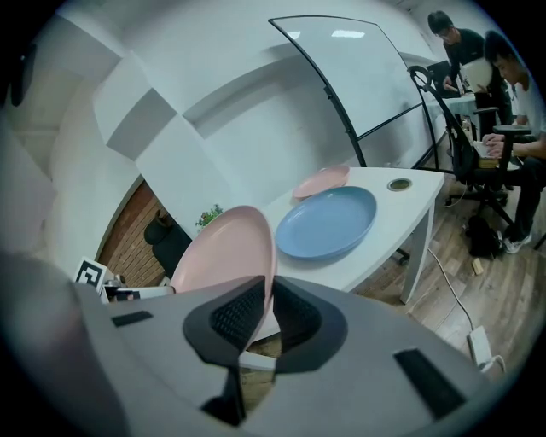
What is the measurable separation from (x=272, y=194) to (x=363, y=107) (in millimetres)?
799

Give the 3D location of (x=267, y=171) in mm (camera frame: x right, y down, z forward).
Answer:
(-36, -301, 858)

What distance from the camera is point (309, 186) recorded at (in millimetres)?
577

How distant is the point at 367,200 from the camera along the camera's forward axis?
0.804ft

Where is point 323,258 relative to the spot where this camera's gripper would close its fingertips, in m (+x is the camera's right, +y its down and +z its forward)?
(0.095, 0.021, 0.101)

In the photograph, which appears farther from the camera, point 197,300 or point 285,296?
point 285,296

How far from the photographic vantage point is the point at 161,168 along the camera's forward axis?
0.58m

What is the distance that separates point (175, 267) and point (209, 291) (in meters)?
1.02

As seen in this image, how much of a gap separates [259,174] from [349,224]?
71.7cm

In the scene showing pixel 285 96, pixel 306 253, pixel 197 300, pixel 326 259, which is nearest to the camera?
pixel 197 300

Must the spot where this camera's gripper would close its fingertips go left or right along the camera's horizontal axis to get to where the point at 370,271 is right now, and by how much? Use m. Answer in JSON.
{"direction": "right", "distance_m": 0.162}

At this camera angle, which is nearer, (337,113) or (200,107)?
(200,107)

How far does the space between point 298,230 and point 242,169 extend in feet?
2.15

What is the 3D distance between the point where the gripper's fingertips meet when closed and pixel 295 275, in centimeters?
15.5

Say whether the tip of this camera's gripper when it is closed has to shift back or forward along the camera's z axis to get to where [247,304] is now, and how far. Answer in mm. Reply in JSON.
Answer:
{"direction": "back", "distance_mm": 26}

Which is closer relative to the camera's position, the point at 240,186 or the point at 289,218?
the point at 289,218

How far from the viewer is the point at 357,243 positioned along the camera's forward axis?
199 millimetres

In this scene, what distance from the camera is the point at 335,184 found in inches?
15.04

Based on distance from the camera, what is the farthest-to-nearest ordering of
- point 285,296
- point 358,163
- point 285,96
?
point 358,163 → point 285,96 → point 285,296

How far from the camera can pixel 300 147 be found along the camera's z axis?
2.743 ft

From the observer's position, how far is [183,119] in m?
0.53

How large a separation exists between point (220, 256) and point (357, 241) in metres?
0.23

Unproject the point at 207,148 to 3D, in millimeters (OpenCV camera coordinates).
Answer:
(-432, -440, 752)

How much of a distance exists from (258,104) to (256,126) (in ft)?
0.54

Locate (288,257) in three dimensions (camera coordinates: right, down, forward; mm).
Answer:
(37, 98, 291)

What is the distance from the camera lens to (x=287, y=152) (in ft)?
2.74

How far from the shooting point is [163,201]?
639 mm
